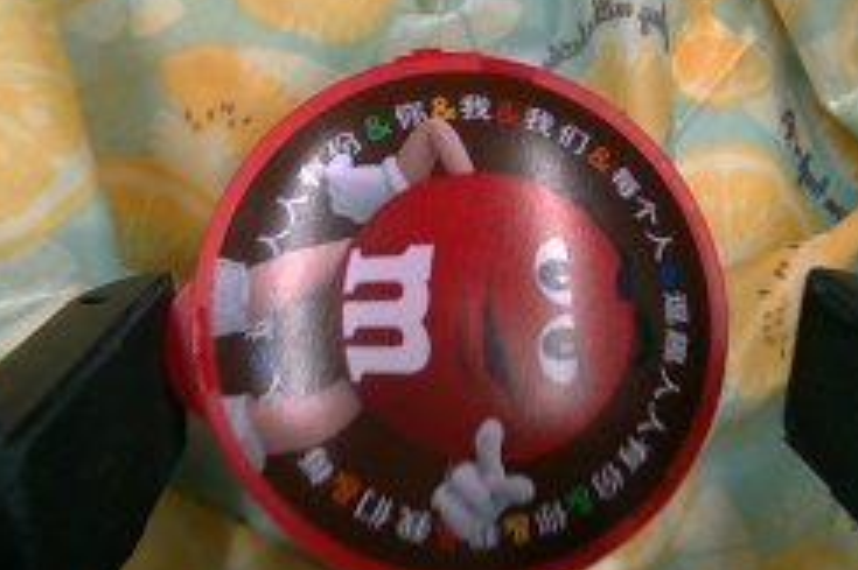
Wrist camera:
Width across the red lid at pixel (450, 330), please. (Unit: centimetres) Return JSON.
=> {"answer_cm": 5.5}
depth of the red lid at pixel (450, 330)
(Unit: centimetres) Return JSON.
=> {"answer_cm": 7.3}
